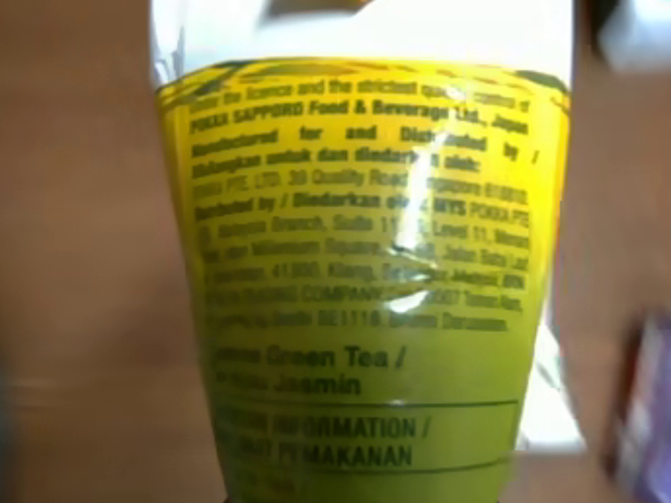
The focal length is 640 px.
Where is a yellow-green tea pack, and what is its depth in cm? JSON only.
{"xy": [371, 213], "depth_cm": 5.8}
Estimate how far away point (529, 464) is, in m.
0.432
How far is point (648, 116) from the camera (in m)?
0.476
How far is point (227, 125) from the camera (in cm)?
6.1
